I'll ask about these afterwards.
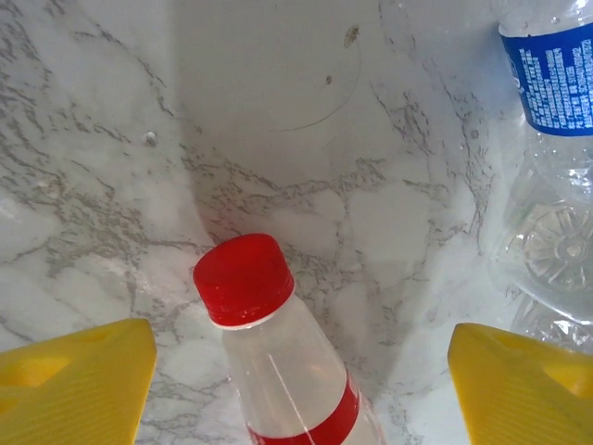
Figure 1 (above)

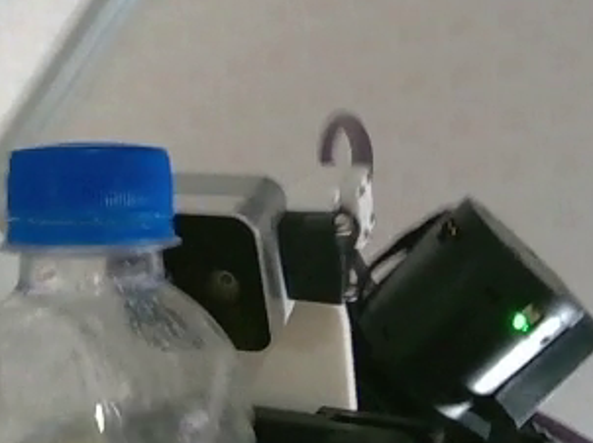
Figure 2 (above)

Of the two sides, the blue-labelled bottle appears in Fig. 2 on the left.
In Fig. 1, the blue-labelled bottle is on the right.
